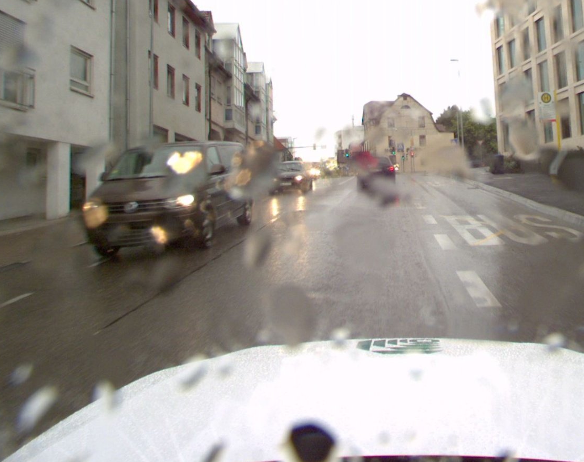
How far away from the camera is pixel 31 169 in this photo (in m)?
17.5

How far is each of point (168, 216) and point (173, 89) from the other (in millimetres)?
15408

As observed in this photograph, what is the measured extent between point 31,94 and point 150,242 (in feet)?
23.5

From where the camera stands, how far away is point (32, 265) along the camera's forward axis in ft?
30.8

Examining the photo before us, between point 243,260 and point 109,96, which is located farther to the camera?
point 109,96

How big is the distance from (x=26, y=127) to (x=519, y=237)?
39.6 feet

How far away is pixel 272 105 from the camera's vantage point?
1847 inches

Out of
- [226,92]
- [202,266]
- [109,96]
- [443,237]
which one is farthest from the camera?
[226,92]

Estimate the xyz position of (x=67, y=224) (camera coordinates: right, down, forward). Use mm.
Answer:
(-5331, -266, 14013)

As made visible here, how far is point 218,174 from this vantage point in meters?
9.89

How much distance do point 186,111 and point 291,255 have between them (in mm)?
18540

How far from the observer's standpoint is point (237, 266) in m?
7.46

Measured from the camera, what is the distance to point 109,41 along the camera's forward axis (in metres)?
17.5

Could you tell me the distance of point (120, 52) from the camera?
1928 cm

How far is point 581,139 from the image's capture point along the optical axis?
34.2m

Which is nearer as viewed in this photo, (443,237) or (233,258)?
(233,258)

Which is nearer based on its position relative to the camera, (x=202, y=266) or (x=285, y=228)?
(x=202, y=266)

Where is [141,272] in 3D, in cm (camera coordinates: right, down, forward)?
(-231, 59, 907)

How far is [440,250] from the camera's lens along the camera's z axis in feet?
25.0

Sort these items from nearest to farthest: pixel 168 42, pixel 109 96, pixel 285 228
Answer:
pixel 285 228 < pixel 109 96 < pixel 168 42

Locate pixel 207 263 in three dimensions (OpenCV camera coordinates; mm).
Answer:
(-1117, 417, 7801)

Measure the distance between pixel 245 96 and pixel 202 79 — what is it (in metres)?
10.7

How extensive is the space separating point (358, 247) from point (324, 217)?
4.02 meters
